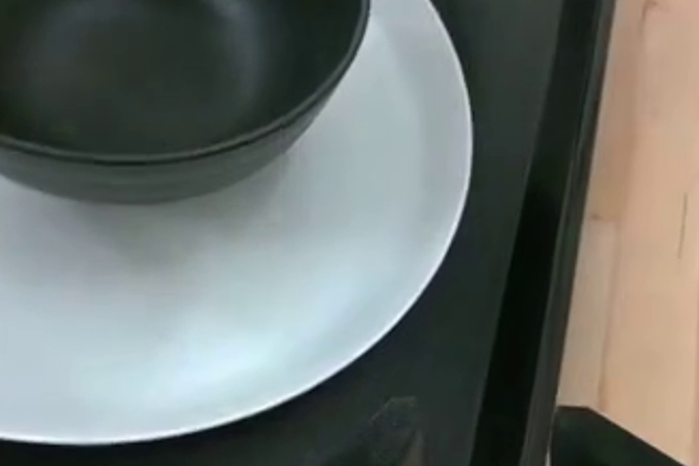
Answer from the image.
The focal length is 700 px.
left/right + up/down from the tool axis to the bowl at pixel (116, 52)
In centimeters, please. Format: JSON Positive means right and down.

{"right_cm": -12.8, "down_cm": -5.7}

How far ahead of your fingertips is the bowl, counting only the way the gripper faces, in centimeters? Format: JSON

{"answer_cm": 18.1}

